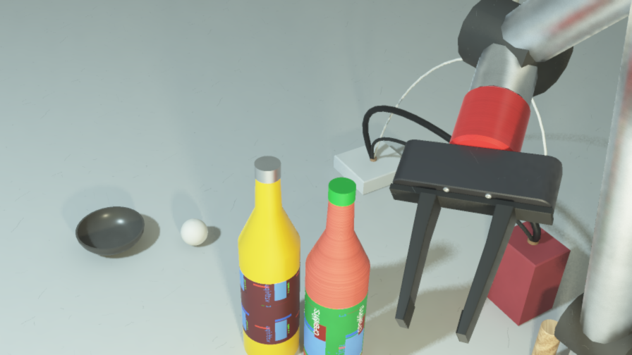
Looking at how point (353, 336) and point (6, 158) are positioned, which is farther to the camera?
point (6, 158)

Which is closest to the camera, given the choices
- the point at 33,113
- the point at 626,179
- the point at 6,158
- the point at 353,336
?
the point at 626,179

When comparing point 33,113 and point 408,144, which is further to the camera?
point 33,113

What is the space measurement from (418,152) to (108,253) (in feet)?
2.094

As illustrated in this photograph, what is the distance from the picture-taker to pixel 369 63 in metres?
1.637

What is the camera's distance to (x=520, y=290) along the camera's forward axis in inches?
37.90

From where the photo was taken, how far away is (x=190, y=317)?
991 mm

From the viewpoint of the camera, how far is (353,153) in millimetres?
1282

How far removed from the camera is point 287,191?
4.039 ft

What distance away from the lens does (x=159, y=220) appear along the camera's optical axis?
1160mm

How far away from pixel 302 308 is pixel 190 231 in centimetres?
21.8

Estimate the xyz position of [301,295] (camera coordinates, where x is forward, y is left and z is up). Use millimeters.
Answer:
(1030, 21, -174)

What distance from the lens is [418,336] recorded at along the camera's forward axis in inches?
38.29

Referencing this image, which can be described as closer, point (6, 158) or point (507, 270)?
point (507, 270)

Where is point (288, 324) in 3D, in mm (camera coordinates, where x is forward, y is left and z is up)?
(894, 35, -188)

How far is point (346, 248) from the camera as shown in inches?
30.65

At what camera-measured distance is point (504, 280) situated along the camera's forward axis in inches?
38.81

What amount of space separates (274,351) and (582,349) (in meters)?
0.381

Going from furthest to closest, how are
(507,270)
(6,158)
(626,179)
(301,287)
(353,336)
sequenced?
(6,158)
(301,287)
(507,270)
(353,336)
(626,179)

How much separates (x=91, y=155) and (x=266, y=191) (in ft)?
2.102

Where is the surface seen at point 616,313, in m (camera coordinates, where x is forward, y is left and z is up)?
(0.690, -0.298, -0.135)

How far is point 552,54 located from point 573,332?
32.8cm

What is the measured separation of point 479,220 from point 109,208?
2.017ft
